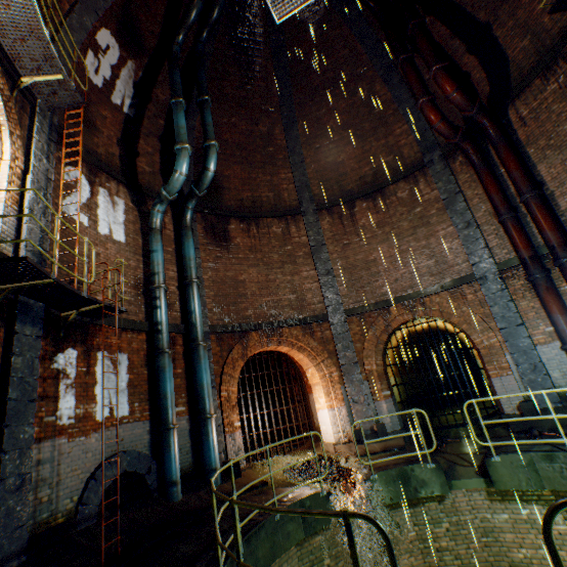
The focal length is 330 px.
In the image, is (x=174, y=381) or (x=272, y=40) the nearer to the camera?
(x=174, y=381)

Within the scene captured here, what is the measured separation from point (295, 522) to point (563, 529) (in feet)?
18.6

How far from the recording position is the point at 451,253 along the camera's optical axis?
1227 cm

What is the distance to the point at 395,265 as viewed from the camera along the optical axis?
1331 cm

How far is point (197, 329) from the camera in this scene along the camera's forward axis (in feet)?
34.5

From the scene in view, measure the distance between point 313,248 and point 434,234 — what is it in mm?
4707

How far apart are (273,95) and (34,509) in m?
16.0

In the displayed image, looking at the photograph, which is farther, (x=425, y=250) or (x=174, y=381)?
(x=425, y=250)

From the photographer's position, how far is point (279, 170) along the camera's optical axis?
1523 cm

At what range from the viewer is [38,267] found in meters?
5.11

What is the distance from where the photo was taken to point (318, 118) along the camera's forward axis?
15.1m

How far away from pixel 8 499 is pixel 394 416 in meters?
10.8

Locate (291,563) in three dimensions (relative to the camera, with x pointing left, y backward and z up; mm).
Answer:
(-140, -7015, -5810)

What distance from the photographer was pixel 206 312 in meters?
11.4

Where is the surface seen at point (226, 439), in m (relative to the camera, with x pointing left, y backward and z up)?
(1.79, -10.27, -4.83)

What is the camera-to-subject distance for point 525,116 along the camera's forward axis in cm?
1050

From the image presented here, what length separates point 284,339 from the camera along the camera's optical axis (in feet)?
41.6

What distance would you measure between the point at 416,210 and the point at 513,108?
14.2 ft

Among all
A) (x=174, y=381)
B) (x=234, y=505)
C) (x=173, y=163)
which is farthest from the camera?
(x=173, y=163)

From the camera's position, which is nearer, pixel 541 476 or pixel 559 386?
pixel 541 476

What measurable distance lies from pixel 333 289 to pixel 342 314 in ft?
3.63

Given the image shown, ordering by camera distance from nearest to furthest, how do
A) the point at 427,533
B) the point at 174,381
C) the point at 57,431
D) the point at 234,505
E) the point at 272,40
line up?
the point at 234,505, the point at 57,431, the point at 427,533, the point at 174,381, the point at 272,40

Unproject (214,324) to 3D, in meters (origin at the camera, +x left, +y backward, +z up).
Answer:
(2.45, -11.48, -1.44)
